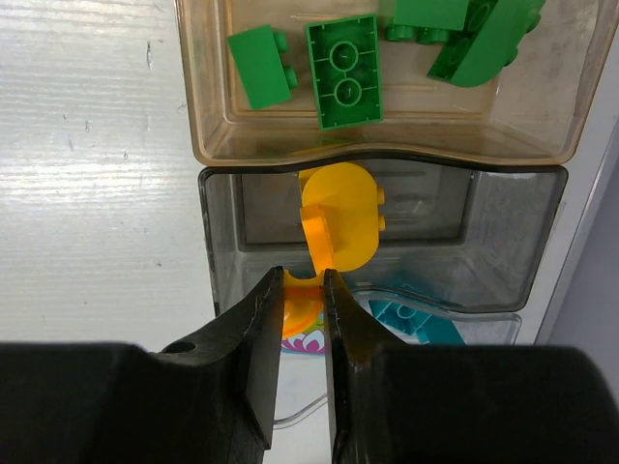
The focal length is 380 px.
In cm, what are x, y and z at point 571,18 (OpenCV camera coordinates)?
(10.8, -9.0, 15.9)

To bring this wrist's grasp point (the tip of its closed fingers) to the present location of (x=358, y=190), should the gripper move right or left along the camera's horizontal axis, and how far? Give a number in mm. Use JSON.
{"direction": "right", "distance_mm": 26}

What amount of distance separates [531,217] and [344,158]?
9.9cm

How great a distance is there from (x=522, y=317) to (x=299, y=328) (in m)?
0.22

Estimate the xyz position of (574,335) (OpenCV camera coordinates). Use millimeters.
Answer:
(210, 86, 307)

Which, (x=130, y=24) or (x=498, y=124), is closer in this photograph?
(x=130, y=24)

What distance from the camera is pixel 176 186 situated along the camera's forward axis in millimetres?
217

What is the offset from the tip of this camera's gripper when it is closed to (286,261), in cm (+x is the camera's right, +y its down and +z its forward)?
(-1.4, 0.2, 9.7)

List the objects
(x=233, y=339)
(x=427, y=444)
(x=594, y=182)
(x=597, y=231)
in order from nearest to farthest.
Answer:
1. (x=427, y=444)
2. (x=233, y=339)
3. (x=594, y=182)
4. (x=597, y=231)

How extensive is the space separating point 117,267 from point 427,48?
22.1cm

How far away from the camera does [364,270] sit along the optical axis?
0.804 ft

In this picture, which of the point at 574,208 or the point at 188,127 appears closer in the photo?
the point at 188,127

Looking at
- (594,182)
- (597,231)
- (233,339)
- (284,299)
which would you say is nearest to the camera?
(233,339)

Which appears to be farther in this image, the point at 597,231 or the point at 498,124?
the point at 597,231

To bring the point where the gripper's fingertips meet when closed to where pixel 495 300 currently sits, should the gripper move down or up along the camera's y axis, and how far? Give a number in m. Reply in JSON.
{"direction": "down", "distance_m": 0.020}

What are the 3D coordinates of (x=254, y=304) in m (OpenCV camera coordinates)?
(-0.017, 0.020, 0.105)

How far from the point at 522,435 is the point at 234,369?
0.05 metres

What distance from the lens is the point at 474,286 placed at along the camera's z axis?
0.23 m

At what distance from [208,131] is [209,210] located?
3.2cm

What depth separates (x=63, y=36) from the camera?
0.18 metres

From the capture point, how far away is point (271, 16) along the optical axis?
18.4 centimetres

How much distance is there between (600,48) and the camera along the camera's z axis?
5.70 inches

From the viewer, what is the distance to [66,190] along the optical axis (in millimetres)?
211

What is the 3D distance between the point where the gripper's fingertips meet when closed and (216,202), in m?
0.06

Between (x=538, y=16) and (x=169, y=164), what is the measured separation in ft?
0.64

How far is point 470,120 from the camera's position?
0.711 feet

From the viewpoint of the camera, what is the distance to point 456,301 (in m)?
0.22
